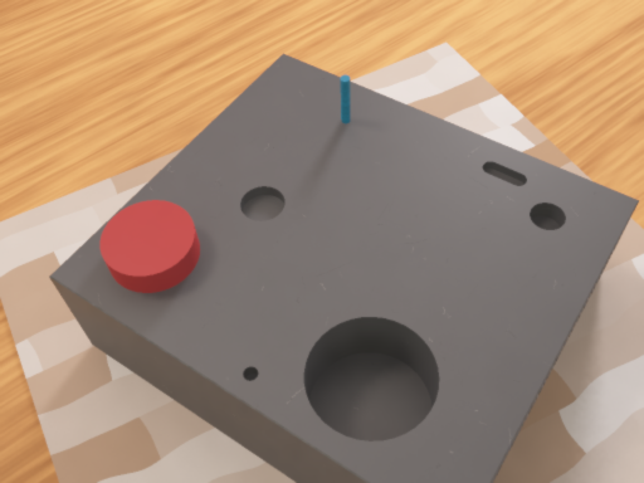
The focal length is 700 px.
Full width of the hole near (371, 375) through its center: 5 cm
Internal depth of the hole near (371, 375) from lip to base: 3 cm
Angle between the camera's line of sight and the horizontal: 54°
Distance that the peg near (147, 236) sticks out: 1 cm
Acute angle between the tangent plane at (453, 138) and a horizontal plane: 0°
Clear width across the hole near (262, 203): 2 cm
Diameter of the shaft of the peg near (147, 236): 4 cm
